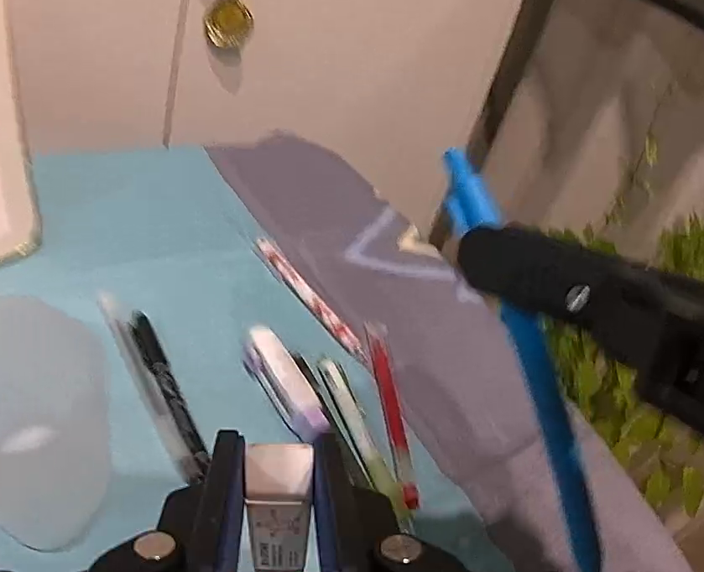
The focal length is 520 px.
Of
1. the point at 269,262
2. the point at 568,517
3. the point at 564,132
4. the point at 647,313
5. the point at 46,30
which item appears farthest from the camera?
the point at 564,132

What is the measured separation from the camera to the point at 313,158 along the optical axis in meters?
0.573

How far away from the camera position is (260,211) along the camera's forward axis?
0.452m

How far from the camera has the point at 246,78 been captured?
2.163 feet

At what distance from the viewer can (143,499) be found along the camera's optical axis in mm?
224

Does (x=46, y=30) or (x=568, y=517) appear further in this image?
(x=46, y=30)

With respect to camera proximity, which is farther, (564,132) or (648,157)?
(564,132)

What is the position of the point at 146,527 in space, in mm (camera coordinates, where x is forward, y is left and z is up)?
(213, 97, -116)

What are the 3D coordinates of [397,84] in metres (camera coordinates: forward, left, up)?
(0.773, -0.078, 0.320)

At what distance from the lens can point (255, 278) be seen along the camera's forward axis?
1.244ft

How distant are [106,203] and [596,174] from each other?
2.384 feet

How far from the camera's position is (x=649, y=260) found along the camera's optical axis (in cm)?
70.2

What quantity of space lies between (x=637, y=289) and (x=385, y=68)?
2.392 feet

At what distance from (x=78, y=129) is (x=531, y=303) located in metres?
0.647

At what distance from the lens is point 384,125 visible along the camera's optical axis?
2.677 feet

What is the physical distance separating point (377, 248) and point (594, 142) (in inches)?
20.61

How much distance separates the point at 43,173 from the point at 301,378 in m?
0.323

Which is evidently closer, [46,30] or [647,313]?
[647,313]

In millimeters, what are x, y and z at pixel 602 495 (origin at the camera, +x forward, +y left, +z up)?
(312, -181, -142)

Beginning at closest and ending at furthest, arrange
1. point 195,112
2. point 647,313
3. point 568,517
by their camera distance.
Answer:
point 647,313
point 568,517
point 195,112

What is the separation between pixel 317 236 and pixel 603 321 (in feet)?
1.164

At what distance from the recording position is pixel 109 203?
1.307 ft

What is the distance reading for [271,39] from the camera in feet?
2.082
